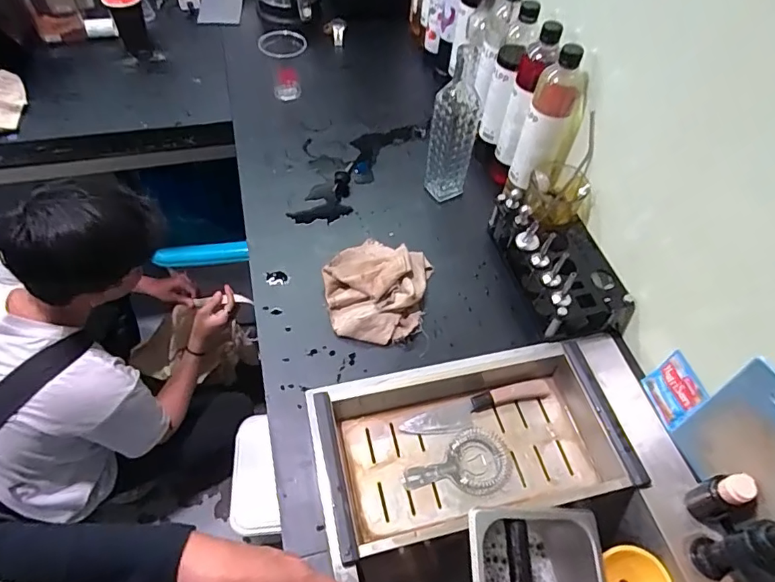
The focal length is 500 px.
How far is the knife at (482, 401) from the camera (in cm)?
70.2
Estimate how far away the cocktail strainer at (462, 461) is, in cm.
65.5
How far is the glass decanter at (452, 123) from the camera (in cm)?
81.3
